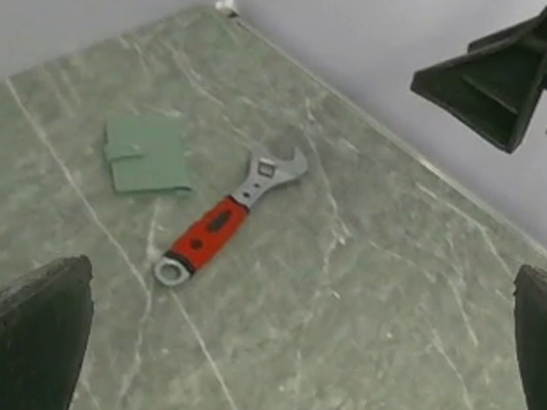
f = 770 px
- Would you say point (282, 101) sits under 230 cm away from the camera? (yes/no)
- yes
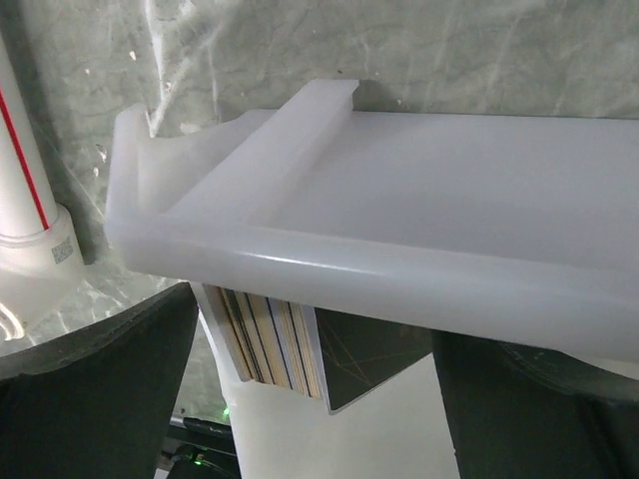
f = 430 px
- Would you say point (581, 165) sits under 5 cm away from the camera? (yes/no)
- no
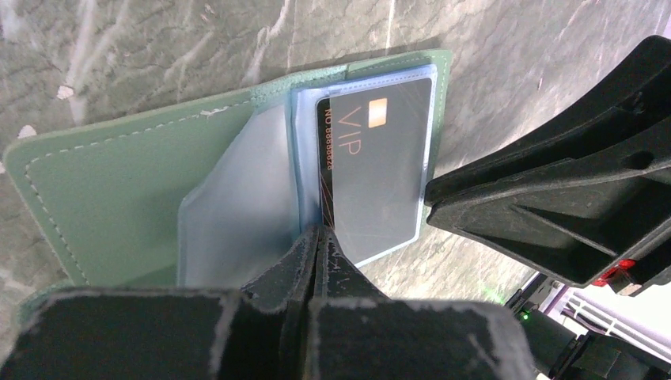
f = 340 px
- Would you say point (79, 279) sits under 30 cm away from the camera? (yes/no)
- yes
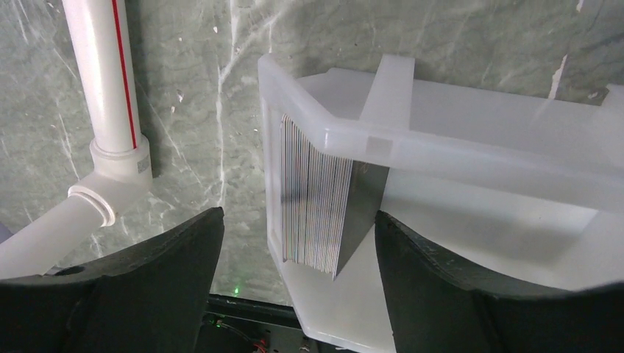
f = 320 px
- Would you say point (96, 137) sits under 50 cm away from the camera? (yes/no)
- yes
